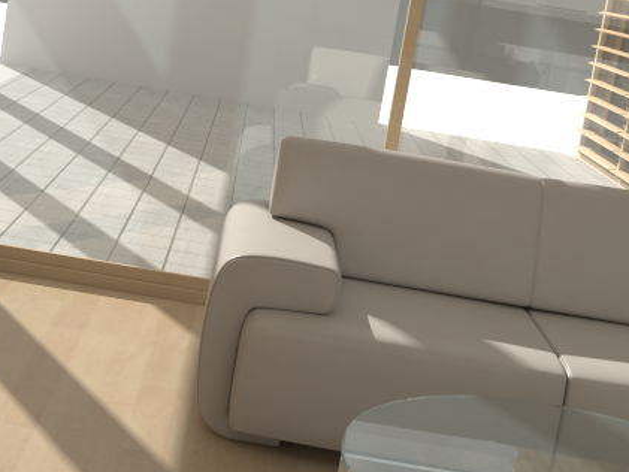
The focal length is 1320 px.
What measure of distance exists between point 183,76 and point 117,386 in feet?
4.78

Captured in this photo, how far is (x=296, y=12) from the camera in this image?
5.18m

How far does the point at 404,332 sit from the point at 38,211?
200cm

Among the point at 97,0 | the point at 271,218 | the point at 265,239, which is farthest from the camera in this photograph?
the point at 97,0

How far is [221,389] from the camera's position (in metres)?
3.98

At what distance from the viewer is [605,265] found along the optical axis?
4.47 meters

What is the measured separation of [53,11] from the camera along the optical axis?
515cm

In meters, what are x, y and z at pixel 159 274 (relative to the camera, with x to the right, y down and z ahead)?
(-0.63, 0.15, 5.39)

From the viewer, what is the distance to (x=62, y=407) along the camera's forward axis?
4.02m

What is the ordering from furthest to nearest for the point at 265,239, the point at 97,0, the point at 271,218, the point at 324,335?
1. the point at 97,0
2. the point at 271,218
3. the point at 265,239
4. the point at 324,335

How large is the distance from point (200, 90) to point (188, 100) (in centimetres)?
6

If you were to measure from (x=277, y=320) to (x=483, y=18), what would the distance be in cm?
188

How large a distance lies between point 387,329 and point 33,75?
2.05 metres

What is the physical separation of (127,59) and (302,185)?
1.18m

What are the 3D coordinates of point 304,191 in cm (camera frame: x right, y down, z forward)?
(-4, -15, 442)

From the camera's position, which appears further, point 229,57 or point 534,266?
point 229,57

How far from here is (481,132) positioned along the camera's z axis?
17.3 feet

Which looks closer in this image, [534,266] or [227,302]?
[227,302]

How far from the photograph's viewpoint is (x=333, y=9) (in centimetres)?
518

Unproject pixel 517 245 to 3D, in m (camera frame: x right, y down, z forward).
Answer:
(0.66, 0.03, 4.45)

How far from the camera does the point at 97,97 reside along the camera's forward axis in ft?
17.1

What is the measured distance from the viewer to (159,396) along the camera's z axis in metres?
4.26

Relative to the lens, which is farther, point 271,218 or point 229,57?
point 229,57
